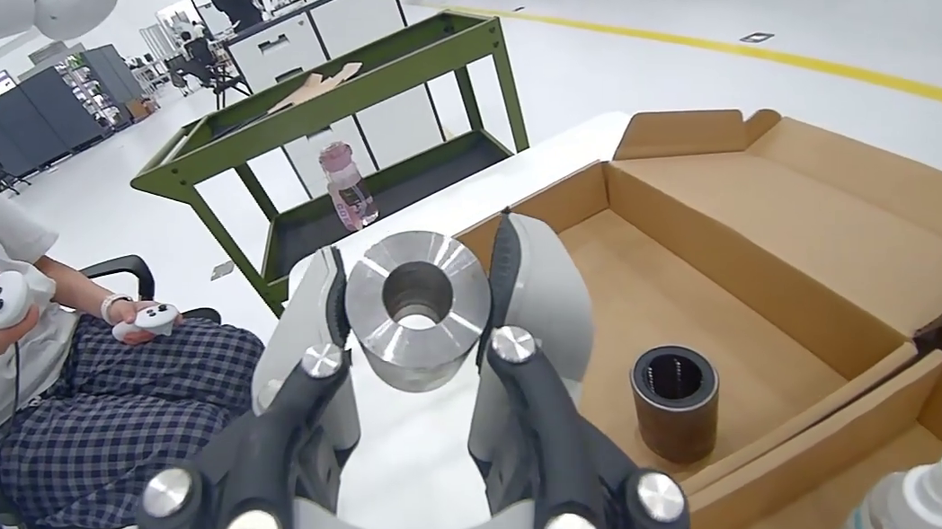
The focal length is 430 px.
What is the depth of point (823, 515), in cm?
23.4
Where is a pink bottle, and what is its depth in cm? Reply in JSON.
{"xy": [352, 199], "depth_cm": 107.2}
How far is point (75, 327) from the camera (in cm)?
75.6
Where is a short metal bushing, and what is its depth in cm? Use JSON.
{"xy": [672, 381], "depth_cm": 28.8}
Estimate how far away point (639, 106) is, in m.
1.97
